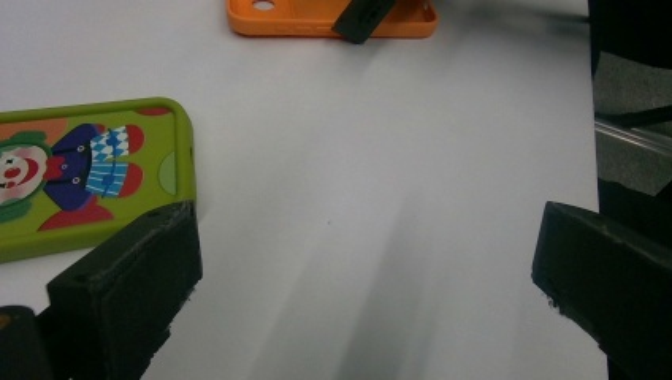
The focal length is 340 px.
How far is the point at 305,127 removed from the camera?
0.632 feet

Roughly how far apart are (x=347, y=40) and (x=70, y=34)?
18.0 cm

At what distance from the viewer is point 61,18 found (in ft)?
0.736

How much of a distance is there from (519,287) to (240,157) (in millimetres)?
147

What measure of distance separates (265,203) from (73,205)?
0.079 metres

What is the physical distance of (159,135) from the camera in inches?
6.51

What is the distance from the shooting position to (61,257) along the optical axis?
0.457ft

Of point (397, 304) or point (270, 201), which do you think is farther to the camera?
point (270, 201)

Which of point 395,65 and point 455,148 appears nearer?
point 455,148

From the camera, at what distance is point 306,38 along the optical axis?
0.783 ft

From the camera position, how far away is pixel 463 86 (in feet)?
0.749

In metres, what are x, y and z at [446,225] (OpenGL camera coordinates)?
(0.055, -0.018, -0.167)

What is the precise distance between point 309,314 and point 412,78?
0.165 meters

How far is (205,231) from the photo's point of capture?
0.499 ft

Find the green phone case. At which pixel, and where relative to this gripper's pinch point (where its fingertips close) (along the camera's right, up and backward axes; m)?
(87, 170), offset (-0.120, 0.015, -0.039)

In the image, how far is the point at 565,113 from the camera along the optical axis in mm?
225

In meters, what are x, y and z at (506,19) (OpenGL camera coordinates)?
(0.143, 0.141, -0.283)

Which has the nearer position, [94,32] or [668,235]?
[94,32]
